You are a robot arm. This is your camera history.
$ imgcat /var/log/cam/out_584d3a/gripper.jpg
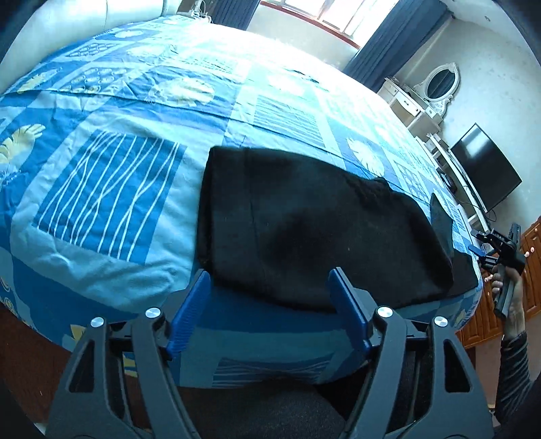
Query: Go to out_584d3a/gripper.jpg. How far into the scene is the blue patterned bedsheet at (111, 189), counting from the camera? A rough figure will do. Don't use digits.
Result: seven inches
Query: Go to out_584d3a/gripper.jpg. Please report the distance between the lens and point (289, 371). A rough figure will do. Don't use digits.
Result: eight inches
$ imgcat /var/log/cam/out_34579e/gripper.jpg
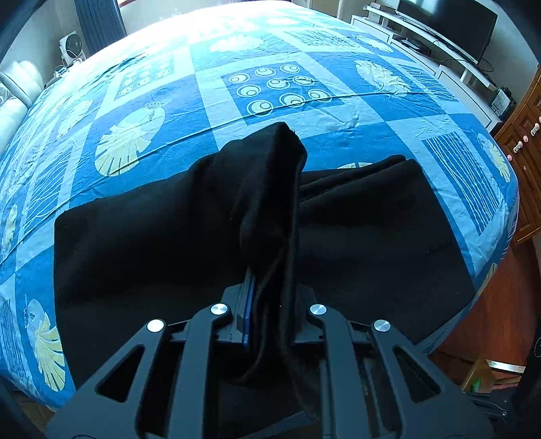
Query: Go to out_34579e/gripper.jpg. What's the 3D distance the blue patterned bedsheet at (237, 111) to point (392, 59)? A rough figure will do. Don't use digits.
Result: nineteen inches
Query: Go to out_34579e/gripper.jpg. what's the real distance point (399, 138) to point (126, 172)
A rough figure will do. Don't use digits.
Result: thirteen inches
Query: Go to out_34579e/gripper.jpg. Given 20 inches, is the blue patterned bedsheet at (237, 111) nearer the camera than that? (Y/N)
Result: Y
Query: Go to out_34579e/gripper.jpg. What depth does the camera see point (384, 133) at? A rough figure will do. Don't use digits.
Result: eight inches
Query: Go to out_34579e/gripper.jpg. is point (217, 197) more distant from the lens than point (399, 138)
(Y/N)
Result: N
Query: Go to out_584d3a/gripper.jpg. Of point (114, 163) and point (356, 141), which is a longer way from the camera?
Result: point (356, 141)
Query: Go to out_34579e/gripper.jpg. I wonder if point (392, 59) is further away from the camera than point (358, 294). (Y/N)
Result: Y
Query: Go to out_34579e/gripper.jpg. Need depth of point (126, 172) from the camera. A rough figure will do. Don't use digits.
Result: seven inches
